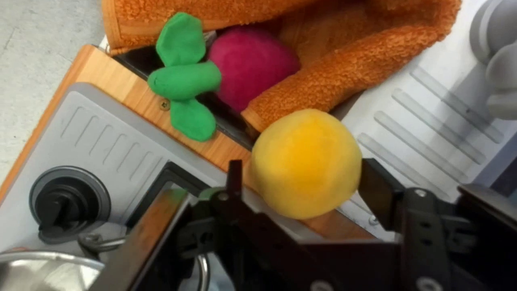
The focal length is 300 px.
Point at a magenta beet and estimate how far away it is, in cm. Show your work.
Pixel: (250, 61)
Opposite edges: (225, 31), (267, 89)
Size in the image = sqrt((267 - 225)^2 + (89 - 31)^2) = 72 px
Actual size ≈ 4.6 cm
Distance = focal length * actual size / size in the image = 300 * 4.6 / 72 = 19.2 cm
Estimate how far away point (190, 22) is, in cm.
17.0
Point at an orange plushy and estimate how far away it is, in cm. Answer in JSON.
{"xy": [307, 161], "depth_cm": 14.8}
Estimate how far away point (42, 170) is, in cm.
18.7
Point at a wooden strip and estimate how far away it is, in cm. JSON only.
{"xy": [121, 87], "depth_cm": 19.0}
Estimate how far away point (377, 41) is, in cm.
16.6
